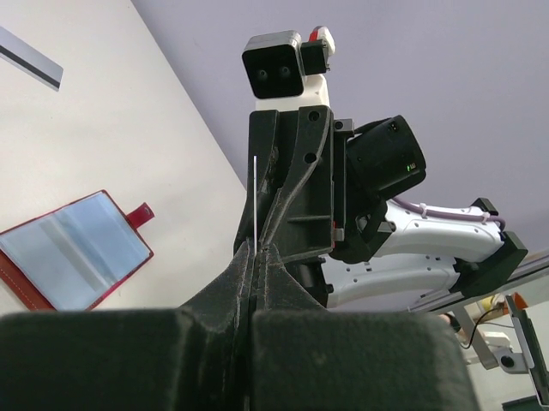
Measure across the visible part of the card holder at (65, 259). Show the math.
Actual size ≈ 14.9 cm
Opposite edges: (8, 286), (136, 232)
Size in the image = sqrt((136 - 8)^2 + (286 - 232)^2) = 139 px
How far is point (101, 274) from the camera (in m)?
0.35
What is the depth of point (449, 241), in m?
0.42
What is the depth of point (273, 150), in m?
0.23
